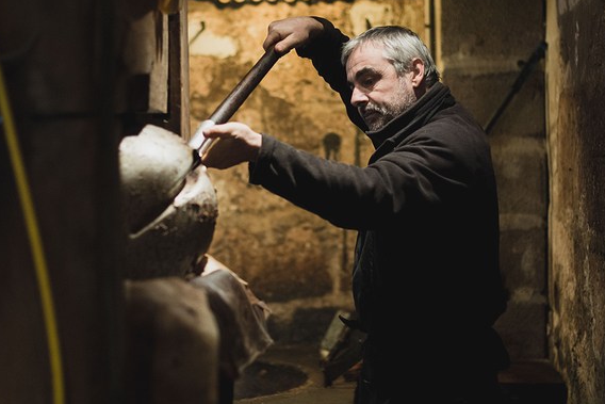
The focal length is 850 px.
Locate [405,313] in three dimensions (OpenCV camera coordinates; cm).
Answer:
(29, 32, 243)

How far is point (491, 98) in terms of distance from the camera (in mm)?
4030

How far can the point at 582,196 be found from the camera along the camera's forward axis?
135 inches

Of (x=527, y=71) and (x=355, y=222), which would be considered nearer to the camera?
(x=355, y=222)

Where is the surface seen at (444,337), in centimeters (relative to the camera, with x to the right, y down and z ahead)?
(40, 38, 243)

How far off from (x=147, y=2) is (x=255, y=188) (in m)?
3.72

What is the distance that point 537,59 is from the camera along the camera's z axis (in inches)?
155

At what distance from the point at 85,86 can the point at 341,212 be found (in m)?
0.95

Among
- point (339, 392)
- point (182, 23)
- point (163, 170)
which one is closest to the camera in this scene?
point (163, 170)

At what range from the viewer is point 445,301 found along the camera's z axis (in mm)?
2427

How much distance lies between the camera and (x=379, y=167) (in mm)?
2154

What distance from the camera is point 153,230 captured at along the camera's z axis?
1.42m

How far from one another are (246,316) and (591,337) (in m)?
2.24

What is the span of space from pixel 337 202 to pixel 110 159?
2.90 feet

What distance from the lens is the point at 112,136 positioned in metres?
1.20

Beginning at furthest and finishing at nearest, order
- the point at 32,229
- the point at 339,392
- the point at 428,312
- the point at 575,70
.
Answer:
the point at 339,392 > the point at 575,70 > the point at 428,312 > the point at 32,229

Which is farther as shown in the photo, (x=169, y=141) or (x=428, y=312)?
(x=428, y=312)

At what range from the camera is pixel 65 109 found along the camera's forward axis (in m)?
1.19

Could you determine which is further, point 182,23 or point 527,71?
point 527,71

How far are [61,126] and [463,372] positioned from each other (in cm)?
161

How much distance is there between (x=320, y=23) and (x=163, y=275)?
59.7 inches

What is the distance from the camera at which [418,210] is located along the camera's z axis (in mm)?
2214

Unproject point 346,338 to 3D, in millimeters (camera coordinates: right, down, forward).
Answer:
(235, 730, 4570)
